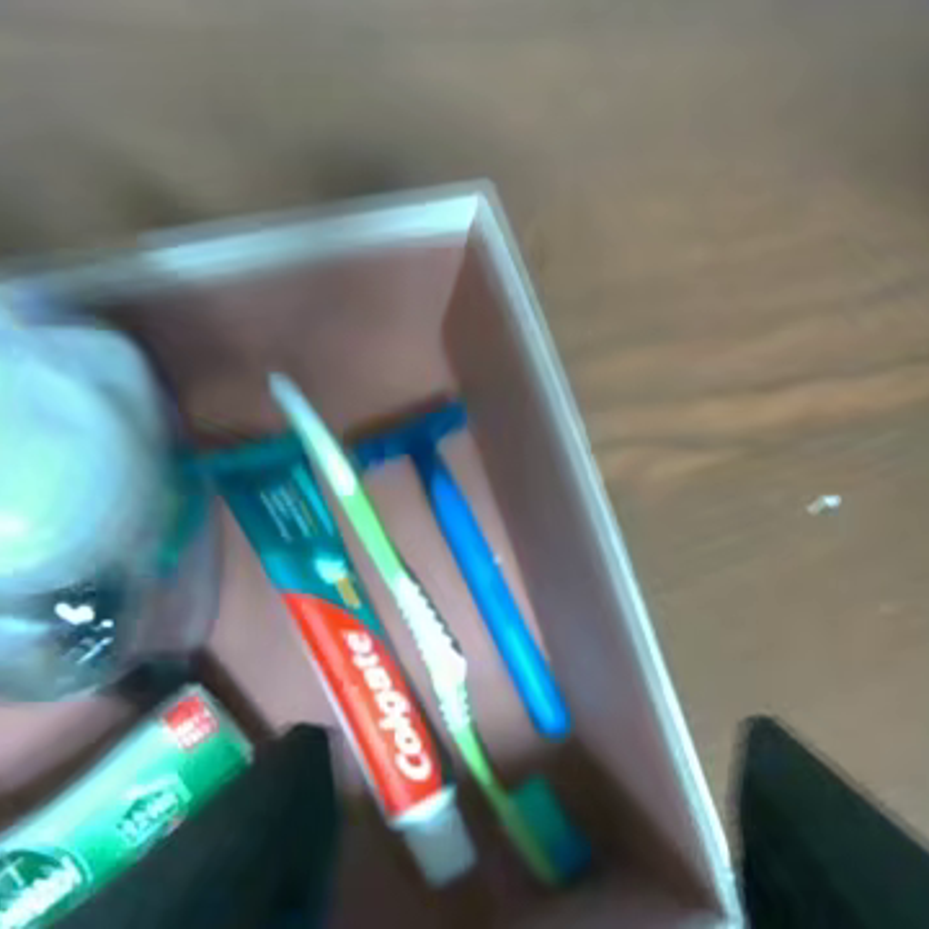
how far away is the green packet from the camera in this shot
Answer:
20.5 cm
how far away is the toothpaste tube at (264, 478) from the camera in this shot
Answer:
25.9 cm
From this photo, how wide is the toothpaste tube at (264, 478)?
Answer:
2.2 cm
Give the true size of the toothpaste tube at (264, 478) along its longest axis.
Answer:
14.6 cm
